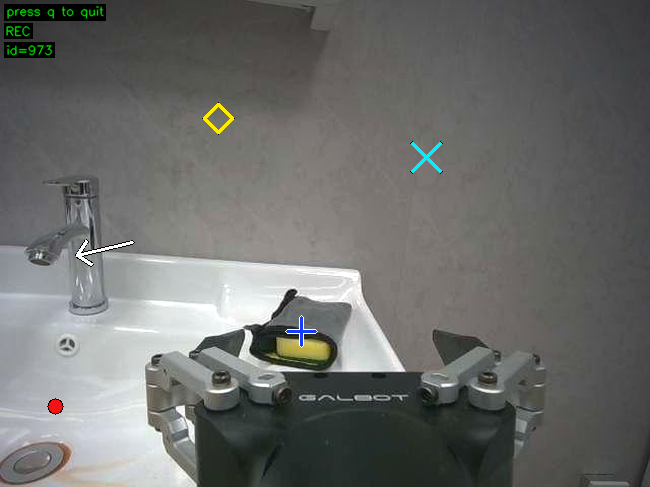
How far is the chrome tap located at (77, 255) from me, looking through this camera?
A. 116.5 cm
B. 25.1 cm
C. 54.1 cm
C

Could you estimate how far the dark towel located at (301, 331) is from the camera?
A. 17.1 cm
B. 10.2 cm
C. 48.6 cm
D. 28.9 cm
C

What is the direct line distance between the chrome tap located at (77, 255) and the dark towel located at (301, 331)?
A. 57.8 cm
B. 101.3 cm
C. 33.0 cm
C

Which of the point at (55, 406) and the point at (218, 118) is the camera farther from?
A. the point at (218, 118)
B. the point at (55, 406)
A

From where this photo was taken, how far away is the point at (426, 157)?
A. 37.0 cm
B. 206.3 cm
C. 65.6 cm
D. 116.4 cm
C

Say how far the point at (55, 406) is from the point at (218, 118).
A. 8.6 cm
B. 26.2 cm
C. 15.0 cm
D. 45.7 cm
D

